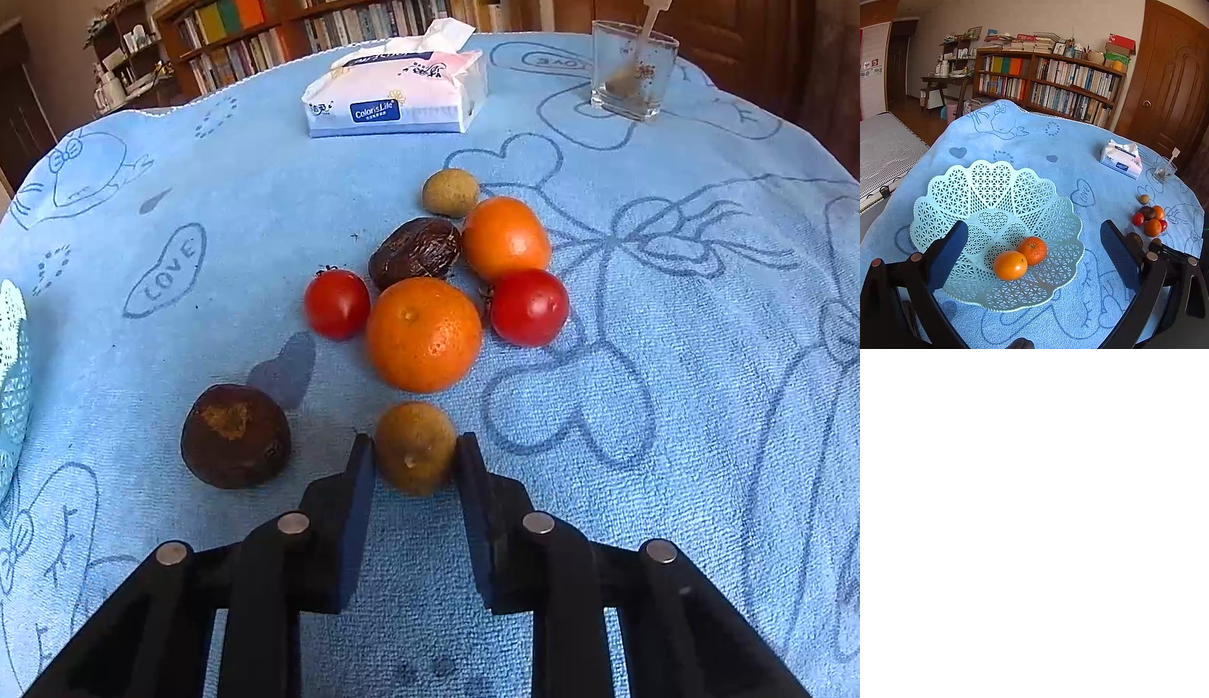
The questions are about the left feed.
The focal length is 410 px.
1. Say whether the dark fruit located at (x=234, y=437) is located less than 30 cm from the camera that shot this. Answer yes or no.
Yes
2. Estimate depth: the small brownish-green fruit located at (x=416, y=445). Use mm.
113 mm
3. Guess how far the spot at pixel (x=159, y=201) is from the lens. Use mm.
273 mm
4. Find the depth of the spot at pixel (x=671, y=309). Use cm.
15.1 cm
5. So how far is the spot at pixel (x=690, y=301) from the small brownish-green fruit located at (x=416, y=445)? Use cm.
13.2 cm
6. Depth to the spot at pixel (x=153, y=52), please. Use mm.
1500 mm
